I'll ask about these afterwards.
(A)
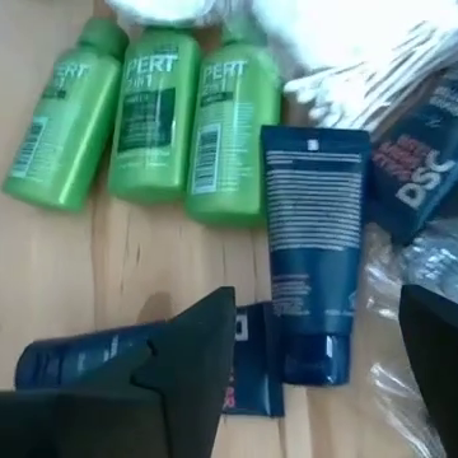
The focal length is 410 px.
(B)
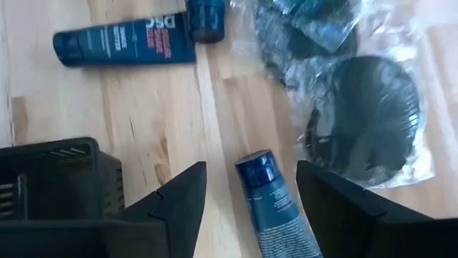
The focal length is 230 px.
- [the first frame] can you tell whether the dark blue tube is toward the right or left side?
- Right.
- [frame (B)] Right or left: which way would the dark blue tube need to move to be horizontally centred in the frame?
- Right.
